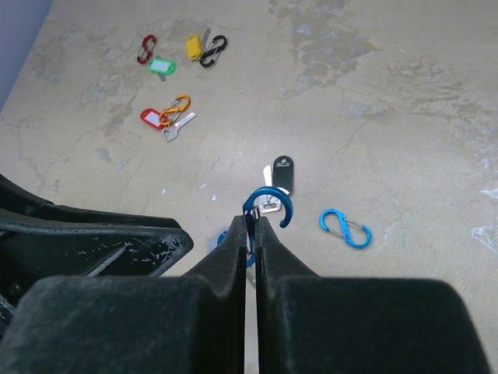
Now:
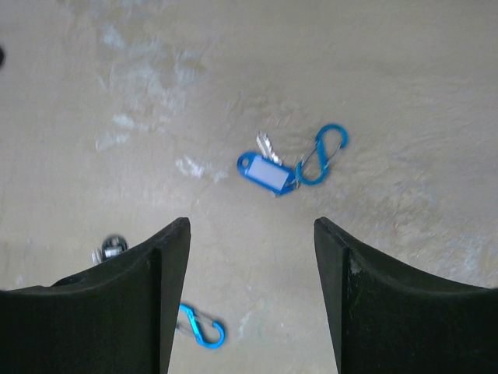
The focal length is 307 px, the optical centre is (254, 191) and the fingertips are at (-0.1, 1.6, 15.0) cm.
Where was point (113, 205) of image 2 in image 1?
[287, 135]
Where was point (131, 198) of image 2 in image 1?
[303, 130]
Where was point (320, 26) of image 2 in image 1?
[469, 15]
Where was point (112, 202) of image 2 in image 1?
[286, 133]
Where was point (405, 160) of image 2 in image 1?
out of view
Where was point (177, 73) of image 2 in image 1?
[350, 49]
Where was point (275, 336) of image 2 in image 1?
[418, 245]
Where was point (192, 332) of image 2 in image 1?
[341, 233]
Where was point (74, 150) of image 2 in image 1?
[263, 98]
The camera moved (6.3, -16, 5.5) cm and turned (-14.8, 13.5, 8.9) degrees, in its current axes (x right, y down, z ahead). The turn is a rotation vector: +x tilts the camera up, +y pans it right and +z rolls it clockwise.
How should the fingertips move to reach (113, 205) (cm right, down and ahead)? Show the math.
Same point in image 1: (287, 135)
Lens distortion: small
Without the rotation = (287, 135) rotated by (14.8, -13.5, -8.9) degrees = (197, 47)
Disparity in y = 47 - 205 = -158 px
Pixels from centre = 47 - 191 = -144 px
Depth = (focal length * move down - pixels from centre * move ahead) / disparity = (307 * (-16) - (-144) * 5.5) / (-158) = (-4912 - (-792)) / (-158) = -4120 / (-158) = 26.1 cm
Right of the camera = (x - centre x) * depth / focal length = (113 - 254) * 26.1 / 307 = -12.0 cm
Down from the camera = (y - centre y) * depth / focal length = (205 - 191) * 26.1 / 307 = 1.2 cm
Offset = (right, down, depth) - fingertips = (-12.0, 1.2, 26.1) - (-0.1, 1.6, 15.0) = (-11.9, -0.4, 11.1) cm
Is that point where the fingertips would close? no
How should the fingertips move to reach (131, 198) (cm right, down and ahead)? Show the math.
Same point in image 1: (303, 130)
Lens distortion: small
Without the rotation = (303, 130) rotated by (14.8, -13.5, -8.9) degrees = (214, 40)
Disparity in y = 40 - 198 = -158 px
Pixels from centre = 40 - 191 = -151 px
Depth = (focal length * move down - pixels from centre * move ahead) / disparity = (307 * (-16) - (-151) * 5.5) / (-158) = (-4912 - (-830.5)) / (-158) = -4081.5 / (-158) = 25.8 cm
Right of the camera = (x - centre x) * depth / focal length = (131 - 254) * 25.8 / 307 = -10.3 cm
Down from the camera = (y - centre y) * depth / focal length = (198 - 191) * 25.8 / 307 = 0.6 cm
Offset = (right, down, depth) - fingertips = (-10.3, 0.6, 25.8) - (-0.1, 1.6, 15.0) = (-10.2, -1.0, 10.8) cm
Is that point where the fingertips would close? no
